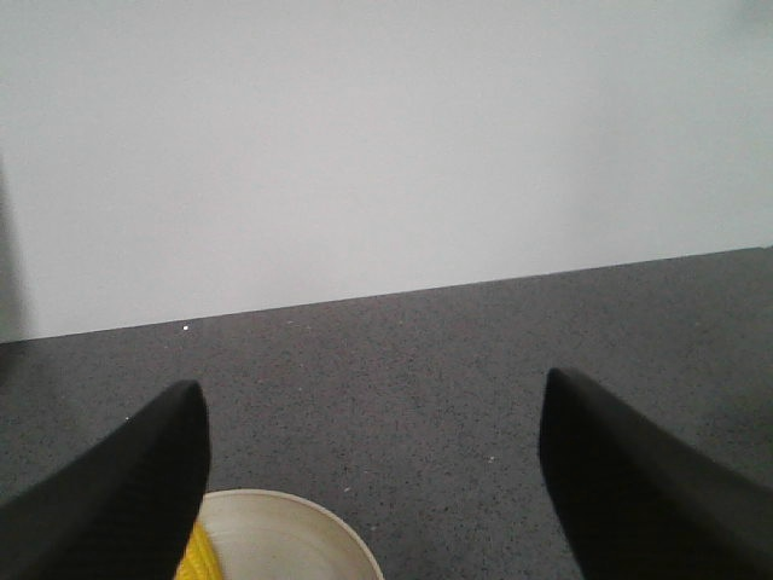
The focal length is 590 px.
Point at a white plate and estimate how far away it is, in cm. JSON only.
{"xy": [267, 534], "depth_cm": 36.7}
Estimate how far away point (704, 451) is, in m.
0.426
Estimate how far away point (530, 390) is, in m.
0.495
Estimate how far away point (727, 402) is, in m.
0.471
